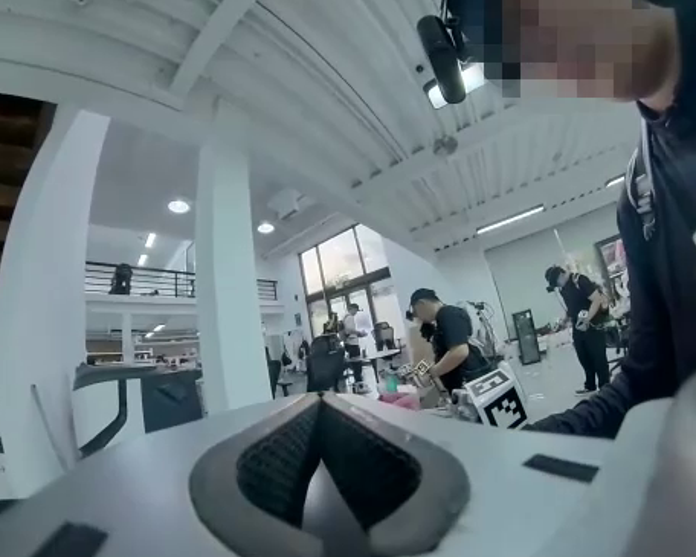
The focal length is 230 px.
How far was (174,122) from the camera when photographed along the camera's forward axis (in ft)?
3.115

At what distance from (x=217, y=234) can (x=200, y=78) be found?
3.475 ft

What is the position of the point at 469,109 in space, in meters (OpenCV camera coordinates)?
(1.092, -1.451, 1.659)

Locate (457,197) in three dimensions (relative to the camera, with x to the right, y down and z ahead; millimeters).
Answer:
(1632, -1186, 3229)

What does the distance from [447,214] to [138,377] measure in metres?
4.272

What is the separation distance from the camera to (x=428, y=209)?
3.419 metres

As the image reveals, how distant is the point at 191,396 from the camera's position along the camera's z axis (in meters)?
0.973

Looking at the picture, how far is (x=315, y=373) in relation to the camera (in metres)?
1.973

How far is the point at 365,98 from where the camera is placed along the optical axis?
4.758 feet

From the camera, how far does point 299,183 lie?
1871 millimetres

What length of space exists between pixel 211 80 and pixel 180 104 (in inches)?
11.44

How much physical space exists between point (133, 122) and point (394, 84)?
1.707 metres

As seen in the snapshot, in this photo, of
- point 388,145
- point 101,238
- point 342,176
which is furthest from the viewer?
point 101,238

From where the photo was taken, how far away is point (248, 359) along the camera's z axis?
0.878 m

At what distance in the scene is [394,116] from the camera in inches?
65.53

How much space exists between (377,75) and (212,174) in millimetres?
1271

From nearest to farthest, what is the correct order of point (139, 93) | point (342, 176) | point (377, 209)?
point (139, 93), point (342, 176), point (377, 209)

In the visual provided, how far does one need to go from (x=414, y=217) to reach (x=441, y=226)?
0.654 metres

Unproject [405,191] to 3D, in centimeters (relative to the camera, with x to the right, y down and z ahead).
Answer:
(73.6, -109.2, 281.9)

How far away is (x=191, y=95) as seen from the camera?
1.017 metres

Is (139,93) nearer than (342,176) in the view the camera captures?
Yes

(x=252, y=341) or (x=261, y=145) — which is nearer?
(x=252, y=341)

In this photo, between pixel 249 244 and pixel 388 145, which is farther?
pixel 388 145
